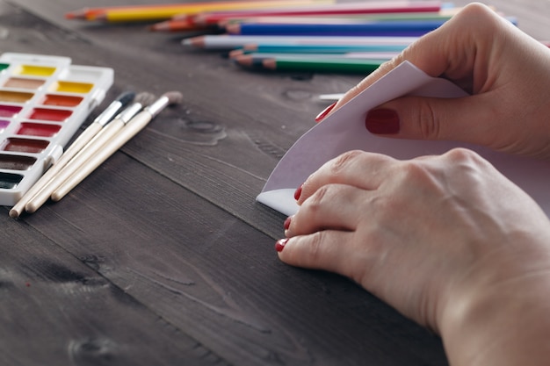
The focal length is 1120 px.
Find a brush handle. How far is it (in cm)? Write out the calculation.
Position in the image: (104, 154)
Endpoints: (53, 199), (149, 112)
Size in the image = √((149 - 53)² + (199 - 112)²) = 130 px
Real size ≈ 6.4 cm
Depth = focal length · real size / size in the image = 1120 · 6.4 / 130 = 55.1 cm
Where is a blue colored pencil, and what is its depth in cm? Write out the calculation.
Position in the image: (338, 29)
Endpoints: (226, 29), (445, 20)
Size in the image = √((445 - 226)² + (29 - 20)²) = 219 px
Real size ≈ 13.4 cm
Depth = focal length · real size / size in the image = 1120 · 13.4 / 219 = 68.5 cm
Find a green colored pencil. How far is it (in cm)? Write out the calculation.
Position in the image: (324, 65)
Endpoints: (262, 64), (384, 61)
Size in the image = √((384 - 262)² + (64 - 61)²) = 122 px
Real size ≈ 7.2 cm
Depth = focal length · real size / size in the image = 1120 · 7.2 / 122 = 66.1 cm
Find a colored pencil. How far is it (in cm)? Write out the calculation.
Position in the image: (339, 17)
Endpoints: (218, 23), (452, 16)
Size in the image = √((452 - 218)² + (23 - 16)²) = 234 px
Real size ≈ 14.5 cm
Depth = focal length · real size / size in the image = 1120 · 14.5 / 234 = 69.4 cm
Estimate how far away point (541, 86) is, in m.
0.518
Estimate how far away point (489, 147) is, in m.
0.528
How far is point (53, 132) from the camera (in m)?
0.564
